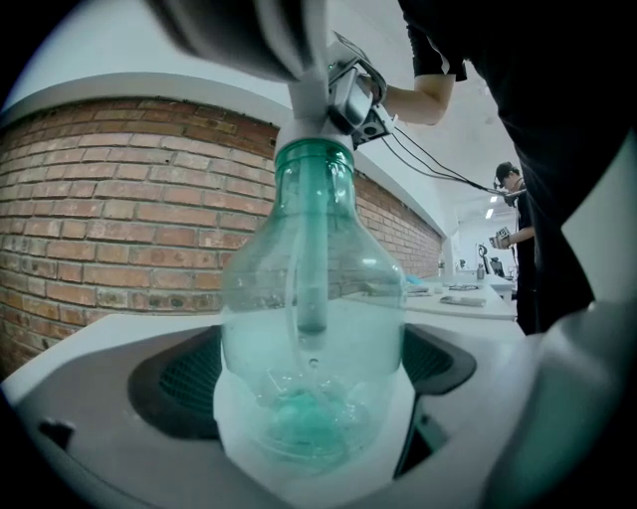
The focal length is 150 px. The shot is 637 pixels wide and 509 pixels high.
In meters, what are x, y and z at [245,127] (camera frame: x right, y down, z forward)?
(-0.268, -0.480, 0.434)

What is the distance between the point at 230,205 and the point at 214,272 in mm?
206

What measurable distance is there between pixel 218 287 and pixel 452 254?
3.252 meters

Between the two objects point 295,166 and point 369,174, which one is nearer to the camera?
point 295,166

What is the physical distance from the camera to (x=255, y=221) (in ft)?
1.489

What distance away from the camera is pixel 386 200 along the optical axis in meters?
1.017

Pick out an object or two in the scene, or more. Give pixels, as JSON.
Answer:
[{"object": "dip tube", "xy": [312, 250]}]

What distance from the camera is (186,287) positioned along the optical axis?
0.320 m

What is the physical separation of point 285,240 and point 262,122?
0.681m

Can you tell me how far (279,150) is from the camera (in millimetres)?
93

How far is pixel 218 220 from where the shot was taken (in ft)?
1.266

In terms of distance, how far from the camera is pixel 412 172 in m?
1.137

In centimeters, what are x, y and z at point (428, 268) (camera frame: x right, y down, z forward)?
(141.7, 18.1, 164.3)

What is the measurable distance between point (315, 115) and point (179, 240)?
0.435 m

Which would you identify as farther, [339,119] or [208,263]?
[208,263]

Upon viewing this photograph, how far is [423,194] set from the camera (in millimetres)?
1265

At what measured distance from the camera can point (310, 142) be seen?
0.083 meters

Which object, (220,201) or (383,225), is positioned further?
(383,225)
